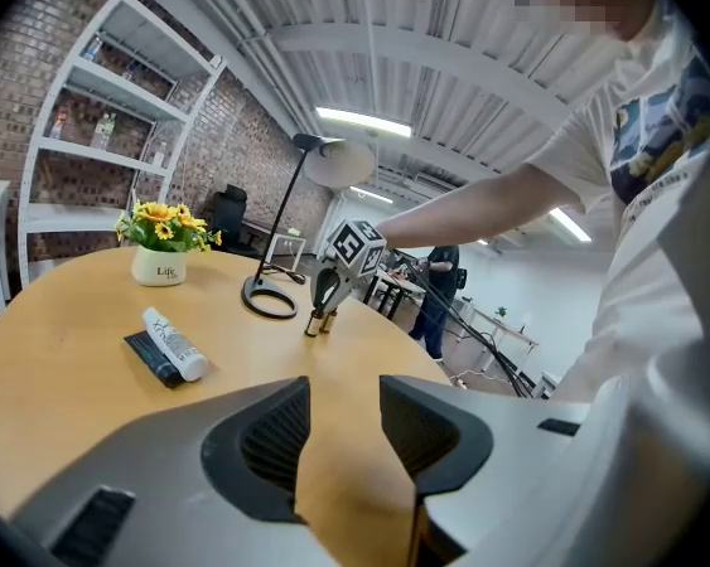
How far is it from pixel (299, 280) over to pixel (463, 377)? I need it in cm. 270.5 centimeters
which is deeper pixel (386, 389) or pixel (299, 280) pixel (299, 280)
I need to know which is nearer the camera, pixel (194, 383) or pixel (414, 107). pixel (194, 383)
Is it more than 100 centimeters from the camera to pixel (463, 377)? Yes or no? yes
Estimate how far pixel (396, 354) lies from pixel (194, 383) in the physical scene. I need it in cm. 45.4 centimeters
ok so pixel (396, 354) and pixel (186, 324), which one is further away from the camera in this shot pixel (396, 354)
